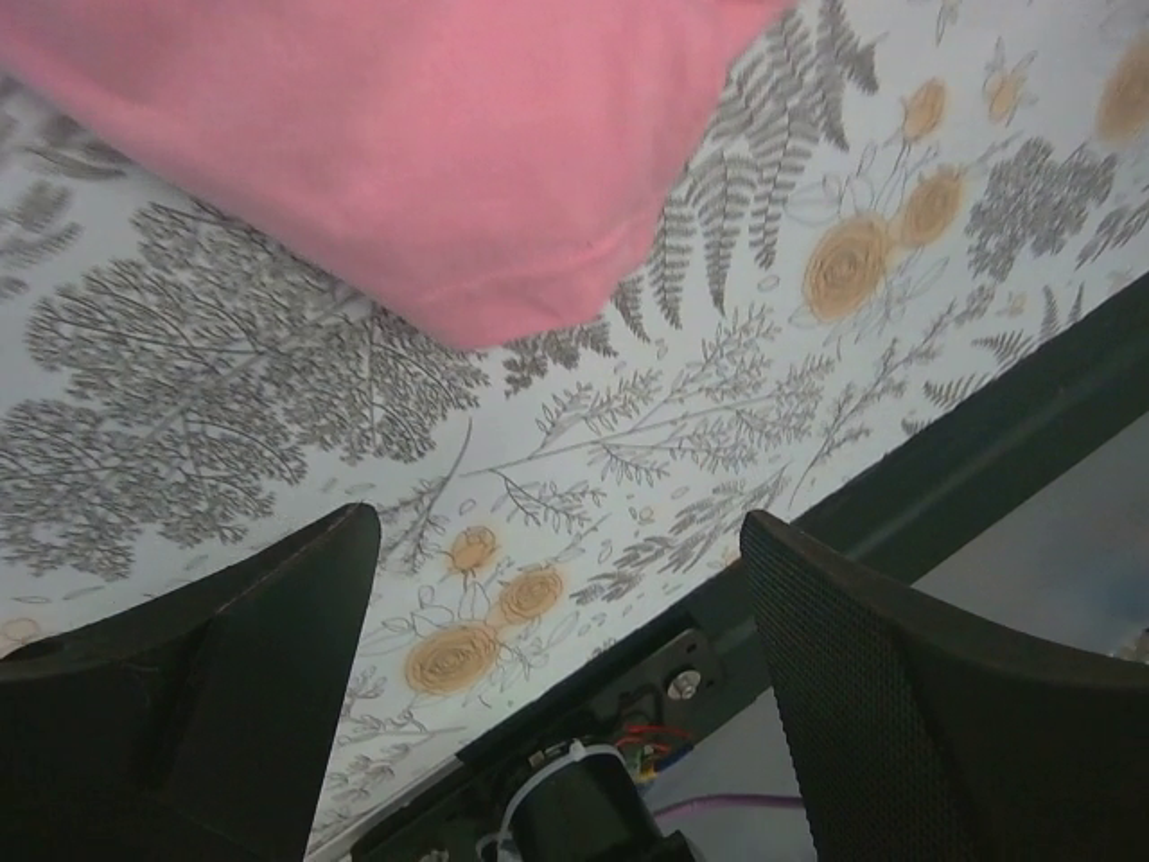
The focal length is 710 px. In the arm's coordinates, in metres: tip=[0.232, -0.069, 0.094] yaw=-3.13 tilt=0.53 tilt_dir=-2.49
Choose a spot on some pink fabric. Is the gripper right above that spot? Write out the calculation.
Pink fabric: at (469, 157)
Going straight down, the gripper lands at: (440, 362)
Offset right in the image ≈ 0.002 m
Offset up in the image ≈ 0.066 m
Image right, in the arm's axes = (cos(yaw), sin(yaw)) = (cos(-3.13), sin(-3.13)) = (-1.000, -0.012)
Image up, in the arm's axes = (-sin(yaw), cos(yaw)) = (0.012, -1.000)
Move = offset right × image right + offset up × image up = 0.002 × (-1.000, -0.012) + 0.066 × (0.012, -1.000) = (-0.001, -0.066) m
New position = tip + move = (0.232, -0.069) + (-0.001, -0.066) = (0.231, -0.135) m
Length of the move = √((-0.001)² + (-0.066)²) = 0.066 m
Lined up (within 0.02 m)? 0.066 ≥ 0.02, so no
